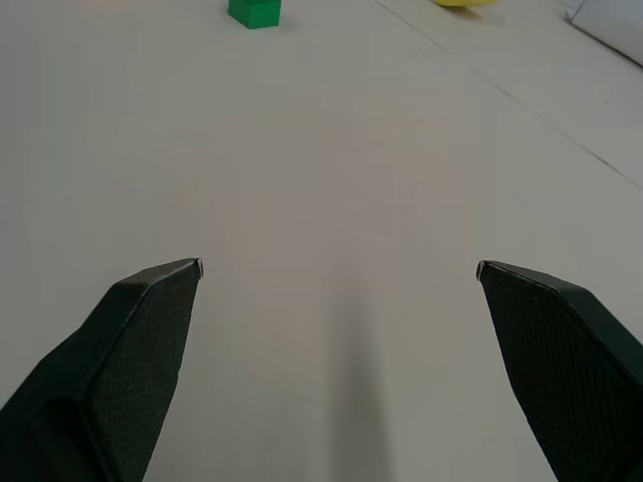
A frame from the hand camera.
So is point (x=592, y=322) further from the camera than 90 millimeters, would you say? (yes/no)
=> No
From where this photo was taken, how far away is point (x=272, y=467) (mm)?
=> It's 117 millimeters away.
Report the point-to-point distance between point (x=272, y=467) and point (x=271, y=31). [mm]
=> Roughly 331 millimeters.
